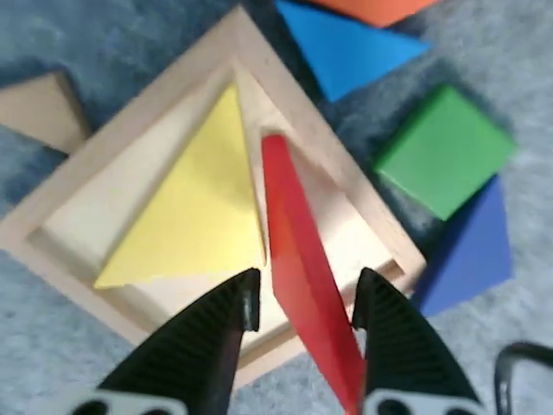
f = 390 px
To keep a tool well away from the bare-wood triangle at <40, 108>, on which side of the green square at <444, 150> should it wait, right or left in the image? Right.
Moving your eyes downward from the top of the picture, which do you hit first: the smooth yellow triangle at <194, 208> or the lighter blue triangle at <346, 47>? The lighter blue triangle.
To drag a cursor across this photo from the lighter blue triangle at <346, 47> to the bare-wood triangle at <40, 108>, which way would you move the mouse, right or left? Left.
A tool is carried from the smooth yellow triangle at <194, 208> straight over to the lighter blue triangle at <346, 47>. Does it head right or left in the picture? Right.
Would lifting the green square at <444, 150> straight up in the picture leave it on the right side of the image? Yes.
